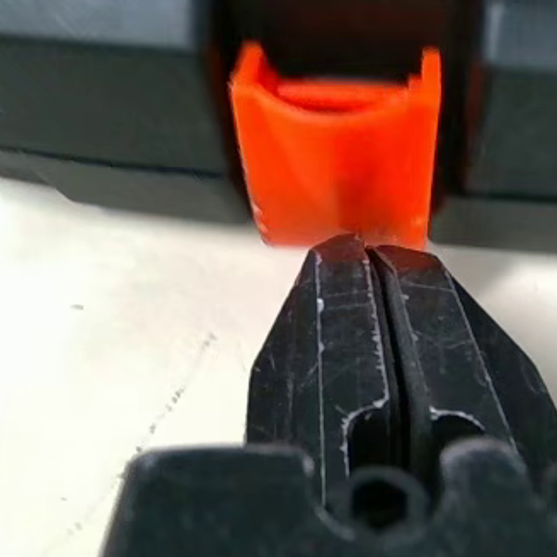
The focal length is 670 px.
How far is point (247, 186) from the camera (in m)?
0.104
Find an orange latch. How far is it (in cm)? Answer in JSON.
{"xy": [338, 154], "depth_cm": 8.4}
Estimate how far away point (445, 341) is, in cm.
7.1
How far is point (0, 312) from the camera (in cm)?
12.9
